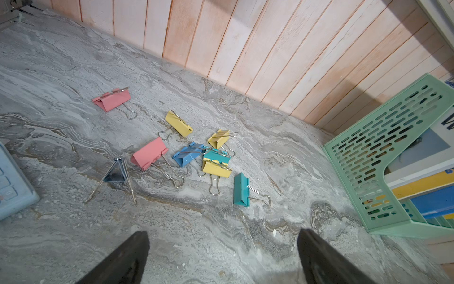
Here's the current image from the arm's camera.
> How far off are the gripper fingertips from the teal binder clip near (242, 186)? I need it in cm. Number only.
18.0
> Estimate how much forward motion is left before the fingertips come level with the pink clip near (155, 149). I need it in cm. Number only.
15.0
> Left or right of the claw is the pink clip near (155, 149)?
left
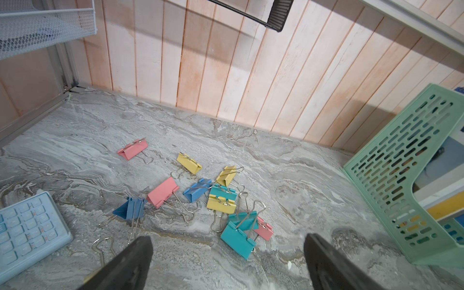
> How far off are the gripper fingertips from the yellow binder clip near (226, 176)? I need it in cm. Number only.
23.6
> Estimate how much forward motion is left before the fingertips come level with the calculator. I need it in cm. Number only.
6.5
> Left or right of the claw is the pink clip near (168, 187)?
left
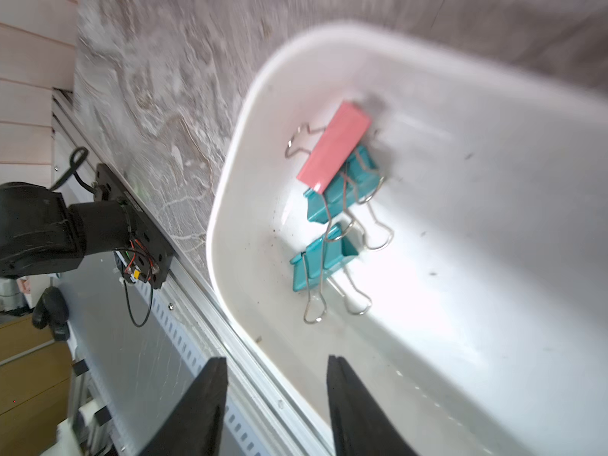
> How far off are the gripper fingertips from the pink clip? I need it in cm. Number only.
11.7
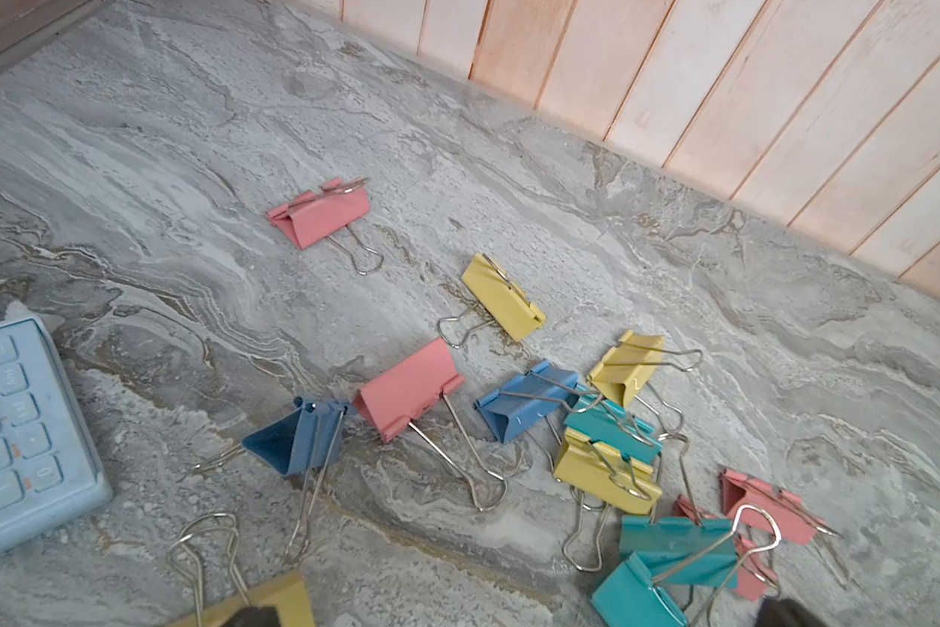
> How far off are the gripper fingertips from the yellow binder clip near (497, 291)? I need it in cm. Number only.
20.6
